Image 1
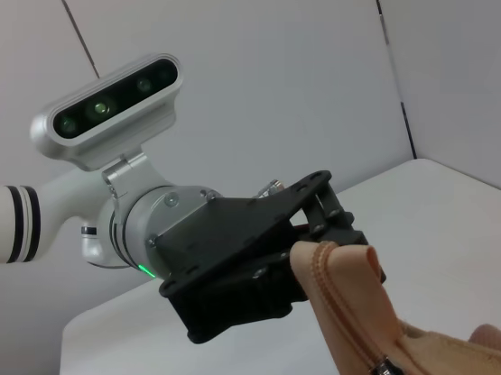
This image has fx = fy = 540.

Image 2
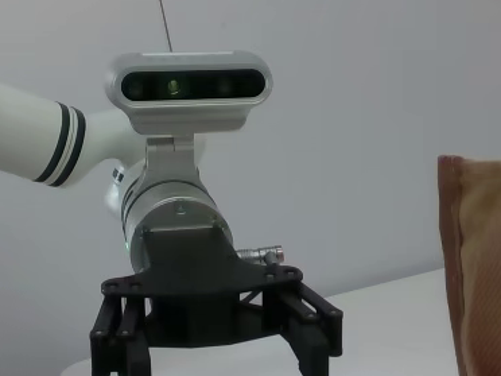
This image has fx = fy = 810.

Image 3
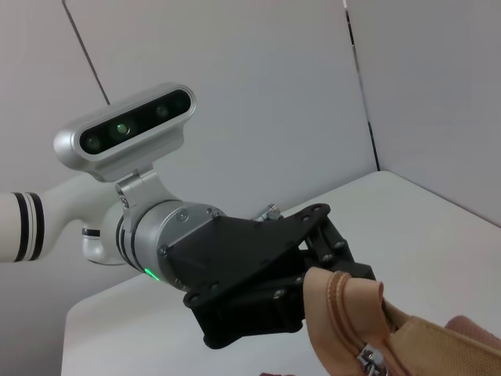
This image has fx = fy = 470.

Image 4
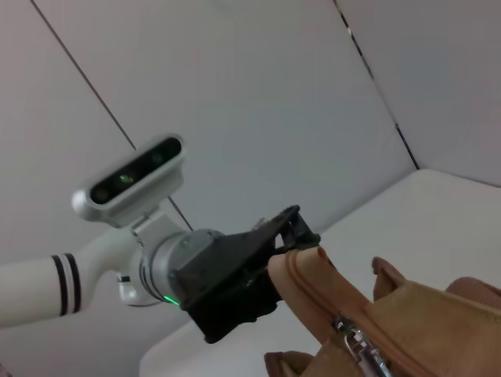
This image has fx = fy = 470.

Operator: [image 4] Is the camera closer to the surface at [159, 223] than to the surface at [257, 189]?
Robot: Yes
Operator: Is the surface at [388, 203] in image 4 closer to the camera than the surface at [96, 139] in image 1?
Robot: No
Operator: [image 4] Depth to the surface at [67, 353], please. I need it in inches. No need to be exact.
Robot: Approx. 33 inches
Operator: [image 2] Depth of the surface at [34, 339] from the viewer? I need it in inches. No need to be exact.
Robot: Approx. 36 inches
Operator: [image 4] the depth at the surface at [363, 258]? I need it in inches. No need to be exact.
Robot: Approx. 29 inches
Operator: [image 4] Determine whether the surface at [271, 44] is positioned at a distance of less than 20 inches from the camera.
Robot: No
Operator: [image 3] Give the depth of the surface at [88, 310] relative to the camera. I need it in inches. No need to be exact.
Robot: Approx. 30 inches
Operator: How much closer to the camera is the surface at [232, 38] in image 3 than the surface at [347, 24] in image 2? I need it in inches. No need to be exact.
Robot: 7 inches
